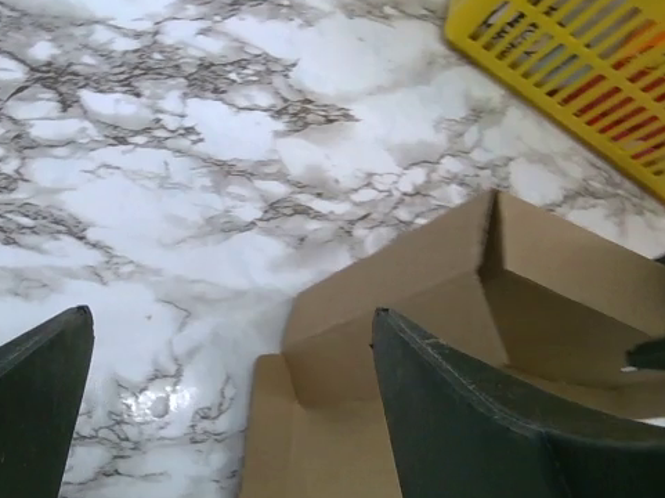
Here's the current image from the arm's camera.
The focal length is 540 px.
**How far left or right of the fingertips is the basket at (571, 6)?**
With respect to the gripper tips, the lateral displacement of the basket at (571, 6) is 9.4 inches right.

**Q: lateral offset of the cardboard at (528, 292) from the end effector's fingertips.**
I need to move sideways to line up with the cardboard at (528, 292), and the move is 3.8 inches right.

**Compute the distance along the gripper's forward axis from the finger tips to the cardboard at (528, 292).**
The forward offset of the cardboard at (528, 292) from the gripper's fingertips along the gripper's axis is 0.9 inches.

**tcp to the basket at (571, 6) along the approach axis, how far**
Along where the gripper points, the separation between its tips and the basket at (571, 6) is 12.1 inches.

